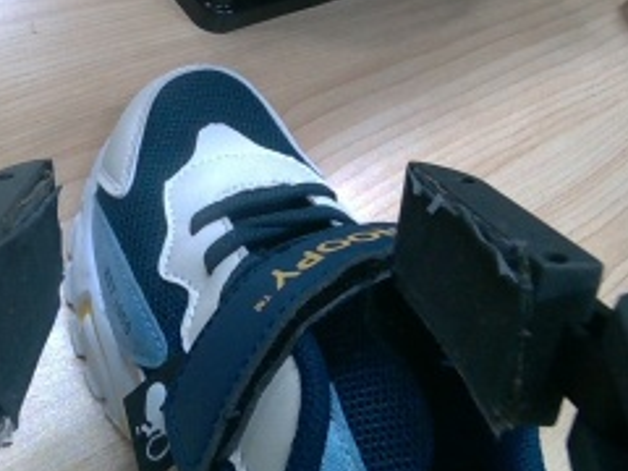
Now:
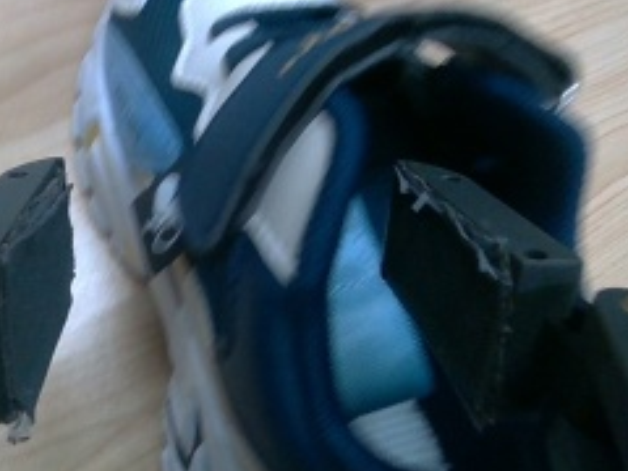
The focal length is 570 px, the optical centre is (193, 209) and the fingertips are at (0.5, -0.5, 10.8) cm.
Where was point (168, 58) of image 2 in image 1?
[153, 249]
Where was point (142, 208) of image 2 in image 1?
[134, 406]
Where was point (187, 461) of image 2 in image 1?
out of view
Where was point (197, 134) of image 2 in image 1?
[182, 338]
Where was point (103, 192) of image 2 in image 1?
[96, 362]
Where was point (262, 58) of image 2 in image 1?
[240, 272]
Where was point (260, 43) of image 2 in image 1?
[236, 247]
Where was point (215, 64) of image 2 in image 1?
[198, 260]
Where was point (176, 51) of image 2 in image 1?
[161, 238]
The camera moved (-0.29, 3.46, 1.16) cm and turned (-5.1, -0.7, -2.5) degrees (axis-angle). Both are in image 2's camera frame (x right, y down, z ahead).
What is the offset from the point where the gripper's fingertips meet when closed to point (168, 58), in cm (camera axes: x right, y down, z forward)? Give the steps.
Same point in image 1: (153, 249)
Lens distortion: small
With the camera's turn undone = (153, 249) rotated by (5.1, 0.7, 2.5) degrees = (159, 197)
Parallax in y = 197 − 58 = 139 px
Pixels from centre = 197 − 209 = -12 px
Depth = (focal length × move down − pixels from centre × move ahead) ÷ parallax = (570 × 3.46 − (-12) × 1.16) ÷ 139 = (1972.2 − (-13.92)) ÷ 139 = 1986.12 ÷ 139 = 14.3 cm
Right of the camera = (x − centre x) × depth ÷ focal length = (168 − 193) × 14.3 ÷ 570 = -0.6 cm
Down from the camera = (y − centre y) × depth ÷ focal length = (58 − 209) × 14.3 ÷ 570 = -3.8 cm
Offset = (right, down, depth) − fingertips = (-0.6, -3.8, 14.3) − (0.5, -0.5, 10.8) = (-1.1, -3.3, 3.5) cm
Is that point where the fingertips would close? no
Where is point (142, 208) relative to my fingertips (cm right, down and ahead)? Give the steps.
Same point in image 1: (134, 406)
Lens distortion: small
With the camera's turn undone = (134, 406) rotated by (5.1, 0.7, 2.5) degrees = (135, 348)
Parallax in y = 348 − 208 = 140 px
Pixels from centre = 348 − 209 = 139 px
Depth = (focal length × move down − pixels from centre × move ahead) ÷ parallax = (570 × 3.46 − 139 × 1.16) ÷ 140 = (1972.2 − 161.24) ÷ 140 = 1810.96 ÷ 140 = 12.9 cm
Right of the camera = (x − centre x) × depth ÷ focal length = (142 − 193) × 12.9 ÷ 570 = -1.2 cm
Down from the camera = (y − centre y) × depth ÷ focal length = (208 − 209) × 12.9 ÷ 570 = 0.0 cm
Offset = (right, down, depth) − fingertips = (-1.2, 0.0, 12.9) − (0.5, -0.5, 10.8) = (-1.7, 0.5, 2.1) cm
Is that point where the fingertips would close? no
